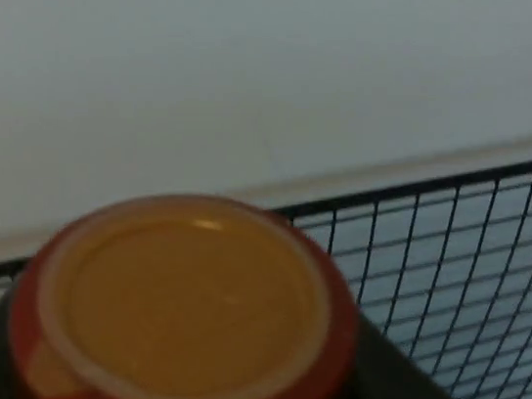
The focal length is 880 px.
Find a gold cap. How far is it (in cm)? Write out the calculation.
Position in the image: (183, 304)
Edge pixels: (9, 327), (357, 327)
Apparent span = 357 - 9 = 348 px
True span ~ 3.4 cm
Depth = focal length * true span / apparent span = 880 * 3.4 / 348 = 8.6 cm
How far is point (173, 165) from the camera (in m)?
0.296
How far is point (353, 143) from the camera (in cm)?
31.6
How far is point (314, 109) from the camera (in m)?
0.300
